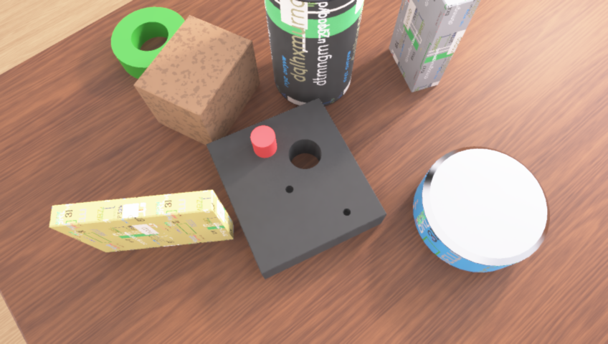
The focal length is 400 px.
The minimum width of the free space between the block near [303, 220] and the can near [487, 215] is 1 inch.
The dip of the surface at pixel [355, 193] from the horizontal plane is 0°.
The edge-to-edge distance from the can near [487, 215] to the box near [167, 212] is 5 inches.
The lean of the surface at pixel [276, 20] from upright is 0°.
